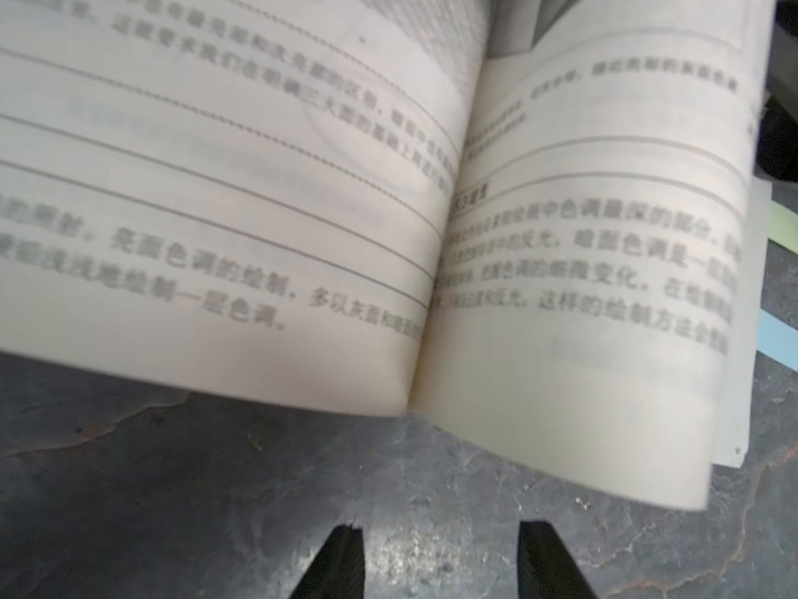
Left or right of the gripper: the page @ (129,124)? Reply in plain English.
Relative to the gripper, the page @ (129,124) is on the left.
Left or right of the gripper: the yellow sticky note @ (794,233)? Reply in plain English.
Relative to the gripper, the yellow sticky note @ (794,233) is on the right.
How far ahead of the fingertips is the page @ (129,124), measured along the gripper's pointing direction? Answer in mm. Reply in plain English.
Ignoring sideways offset, the page @ (129,124) is ahead of the fingertips along the gripper's pointing direction by 22 millimeters.
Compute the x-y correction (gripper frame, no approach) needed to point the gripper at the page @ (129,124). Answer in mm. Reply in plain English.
The alignment correction needed for the page @ (129,124) in gripper coordinates is 54 millimeters left and 78 millimeters up.
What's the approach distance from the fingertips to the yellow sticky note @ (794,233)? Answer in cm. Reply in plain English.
Looking down the gripper's axis, the fingertips are behind the yellow sticky note @ (794,233) by 17.5 centimeters.
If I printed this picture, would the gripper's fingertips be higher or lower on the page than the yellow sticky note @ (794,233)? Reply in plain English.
In the picture, the gripper's fingertips appear lower than the yellow sticky note @ (794,233).
